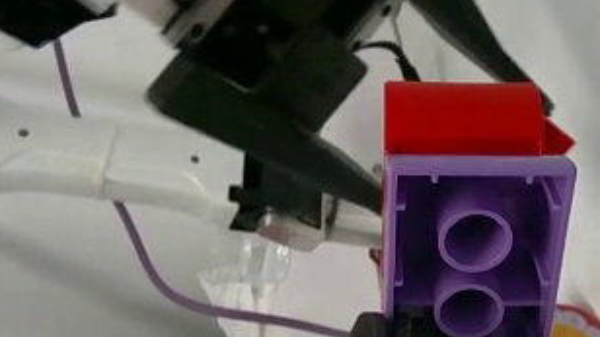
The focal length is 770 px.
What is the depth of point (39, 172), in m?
0.54
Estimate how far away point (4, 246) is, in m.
1.16
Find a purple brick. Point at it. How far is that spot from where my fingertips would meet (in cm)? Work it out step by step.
Where the fingertips would meet: at (393, 331), depth ≈ 14.9 cm
Purple brick: at (474, 224), depth ≈ 13.7 cm
Forward = object depth - fingertip depth = 13.7 - 14.9 = -1.2 cm
Right of the fingertips ≈ 1.5 cm
Down from the fingertips ≈ -2.1 cm
Straight-line distance = sqrt(forward^2 + right^2 + down^2) = sqrt((-1.2)^2 + 1.5^2 + (-2.1)^2) = 2.8 cm
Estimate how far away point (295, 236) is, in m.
0.64
